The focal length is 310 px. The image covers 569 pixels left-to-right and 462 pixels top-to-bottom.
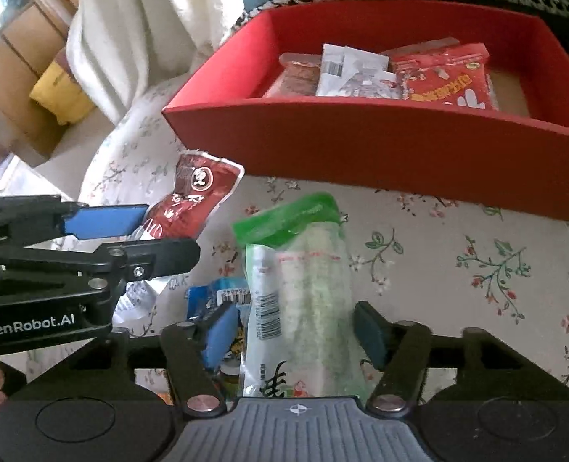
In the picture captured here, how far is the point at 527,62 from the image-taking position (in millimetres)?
190

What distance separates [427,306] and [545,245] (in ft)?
0.278

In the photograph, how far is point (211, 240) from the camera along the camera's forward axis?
21.7 cm

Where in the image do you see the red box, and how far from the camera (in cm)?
(404,151), 15.6 cm

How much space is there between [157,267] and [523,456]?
0.139m

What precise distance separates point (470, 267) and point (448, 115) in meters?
0.083

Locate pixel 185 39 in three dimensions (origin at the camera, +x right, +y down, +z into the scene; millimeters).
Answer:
(-134, -254, 344)

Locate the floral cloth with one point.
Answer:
(488,273)

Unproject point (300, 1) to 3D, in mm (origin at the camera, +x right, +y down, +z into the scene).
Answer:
(13, -235, 257)

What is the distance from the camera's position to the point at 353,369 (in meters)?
0.127

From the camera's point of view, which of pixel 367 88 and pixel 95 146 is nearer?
pixel 367 88

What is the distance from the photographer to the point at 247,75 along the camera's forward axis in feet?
0.885

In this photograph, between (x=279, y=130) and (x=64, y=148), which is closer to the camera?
(x=279, y=130)

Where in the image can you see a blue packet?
(219,294)

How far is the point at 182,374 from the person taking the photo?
6.6 centimetres

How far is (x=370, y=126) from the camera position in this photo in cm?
15.0

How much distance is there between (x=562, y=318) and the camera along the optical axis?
11.4 centimetres

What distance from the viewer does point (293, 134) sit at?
6.91 inches

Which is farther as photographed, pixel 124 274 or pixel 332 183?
pixel 332 183

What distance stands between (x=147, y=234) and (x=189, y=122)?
9.1 cm
